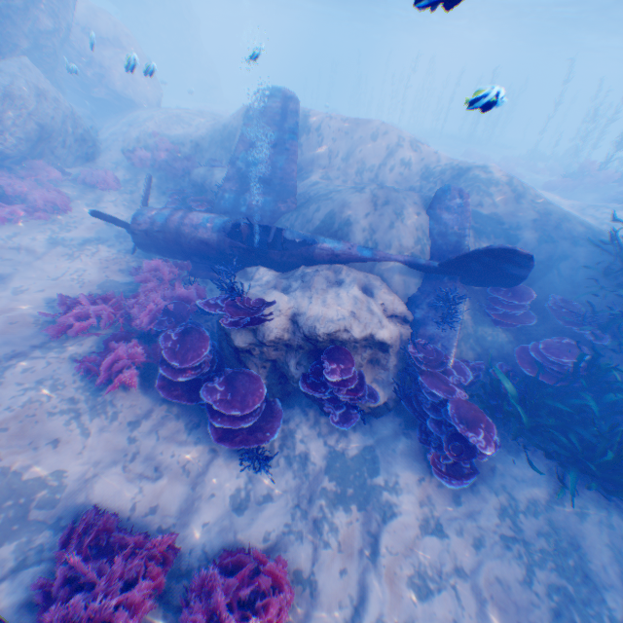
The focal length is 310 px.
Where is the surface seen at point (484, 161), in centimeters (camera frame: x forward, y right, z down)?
(2805, 1556, -1354)

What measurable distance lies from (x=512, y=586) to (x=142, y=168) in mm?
18272

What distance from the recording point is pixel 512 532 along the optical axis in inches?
211

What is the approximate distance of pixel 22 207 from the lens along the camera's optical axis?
10.2 meters

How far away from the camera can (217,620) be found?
3.94m

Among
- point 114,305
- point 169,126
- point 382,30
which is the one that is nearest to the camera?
point 114,305

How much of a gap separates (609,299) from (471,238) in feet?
11.8

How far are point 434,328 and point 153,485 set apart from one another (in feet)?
21.3

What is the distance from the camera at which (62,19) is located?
14125 millimetres

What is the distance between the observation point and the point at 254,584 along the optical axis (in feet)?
13.8

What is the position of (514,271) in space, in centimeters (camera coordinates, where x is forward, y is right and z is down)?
(710, 462, -92)

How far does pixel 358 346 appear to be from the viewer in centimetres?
637

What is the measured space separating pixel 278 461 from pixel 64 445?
3.68m

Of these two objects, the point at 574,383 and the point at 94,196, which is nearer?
the point at 574,383

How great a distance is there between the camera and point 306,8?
4681cm

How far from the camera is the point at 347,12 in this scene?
4550 centimetres

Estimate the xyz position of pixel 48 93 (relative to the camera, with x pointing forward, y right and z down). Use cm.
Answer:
(1218, -1030, -851)

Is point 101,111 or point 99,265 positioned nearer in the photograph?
point 99,265

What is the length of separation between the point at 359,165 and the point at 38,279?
430 inches

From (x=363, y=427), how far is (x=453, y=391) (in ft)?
6.46

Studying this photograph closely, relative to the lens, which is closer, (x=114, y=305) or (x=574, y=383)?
(x=574, y=383)

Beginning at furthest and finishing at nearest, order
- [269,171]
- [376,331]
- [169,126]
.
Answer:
[169,126]
[269,171]
[376,331]

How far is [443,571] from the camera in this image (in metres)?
5.11
